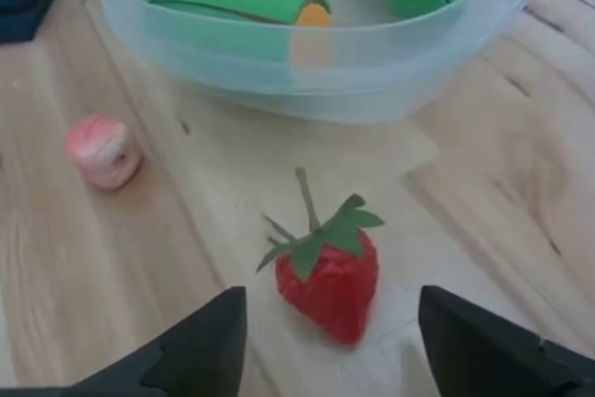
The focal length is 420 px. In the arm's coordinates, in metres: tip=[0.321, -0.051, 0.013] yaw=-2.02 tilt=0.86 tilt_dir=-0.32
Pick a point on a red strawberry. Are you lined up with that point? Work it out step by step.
Red strawberry: pixel (326, 271)
Where the gripper would land if lowered vertically: (337, 317)
Offset right in the image ≈ -0.003 m
Offset up in the image ≈ 0.010 m
Image right, in the arm's axes = (cos(yaw), sin(yaw)) = (cos(-2.02), sin(-2.02)) = (-0.434, -0.901)
Image up, in the arm's axes = (-sin(yaw), cos(yaw)) = (0.901, -0.434)
Move = offset right * image right + offset up * image up = -0.003 * (-0.434, -0.901) + 0.010 * (0.901, -0.434) = (0.010, -0.002) m
Target = tip + move = (0.321, -0.051) + (0.010, -0.002) = (0.331, -0.053) m
Length of the move = sqrt(0.010^2 + (-0.002)^2) = 0.010 m
Lined up (within 0.02 m)? 0.010 < 0.02, so yes
